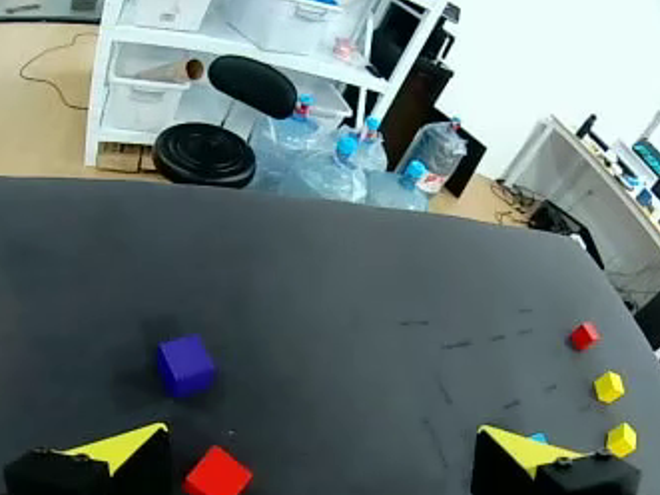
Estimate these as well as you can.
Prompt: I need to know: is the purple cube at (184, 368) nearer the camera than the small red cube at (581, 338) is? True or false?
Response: True.

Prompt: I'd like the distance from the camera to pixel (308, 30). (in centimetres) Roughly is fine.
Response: Looks like 133 centimetres.

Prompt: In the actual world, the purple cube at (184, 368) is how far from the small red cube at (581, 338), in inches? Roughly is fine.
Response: Close to 21 inches.

